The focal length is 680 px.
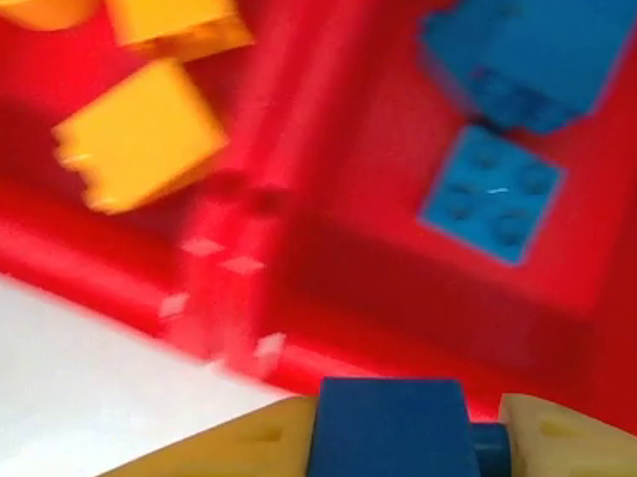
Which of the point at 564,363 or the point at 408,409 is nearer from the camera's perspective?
the point at 408,409

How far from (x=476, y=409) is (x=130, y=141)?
12.8 centimetres

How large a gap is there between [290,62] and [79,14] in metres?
0.115

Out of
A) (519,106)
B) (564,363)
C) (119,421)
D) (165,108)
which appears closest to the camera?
(519,106)

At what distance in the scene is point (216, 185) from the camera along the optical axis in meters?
0.159

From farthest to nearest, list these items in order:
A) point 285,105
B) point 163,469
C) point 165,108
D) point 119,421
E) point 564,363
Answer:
1. point 119,421
2. point 564,363
3. point 165,108
4. point 285,105
5. point 163,469

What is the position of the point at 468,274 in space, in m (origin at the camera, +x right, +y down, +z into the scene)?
(0.051, 0.012, 0.228)

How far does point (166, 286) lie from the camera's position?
0.198 metres

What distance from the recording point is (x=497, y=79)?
0.546ft

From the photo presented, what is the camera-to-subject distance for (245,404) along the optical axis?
9.56 inches

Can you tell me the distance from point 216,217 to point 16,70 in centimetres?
12.6

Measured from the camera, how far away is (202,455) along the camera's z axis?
7.5cm

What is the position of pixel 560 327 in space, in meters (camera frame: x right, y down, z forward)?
(0.083, 0.031, 0.225)

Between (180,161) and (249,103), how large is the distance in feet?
0.180

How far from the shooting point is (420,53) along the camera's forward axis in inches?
8.83

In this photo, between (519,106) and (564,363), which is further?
(564,363)

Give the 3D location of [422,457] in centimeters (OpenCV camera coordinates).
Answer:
(1.2, 2.4, 7.5)

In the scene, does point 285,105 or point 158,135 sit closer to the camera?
point 285,105

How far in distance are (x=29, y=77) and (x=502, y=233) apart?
0.557 feet

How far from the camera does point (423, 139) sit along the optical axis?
0.744 ft

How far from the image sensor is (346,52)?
0.505ft

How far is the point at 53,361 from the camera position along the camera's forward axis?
249 millimetres

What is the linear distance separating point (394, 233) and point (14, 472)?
0.157 m
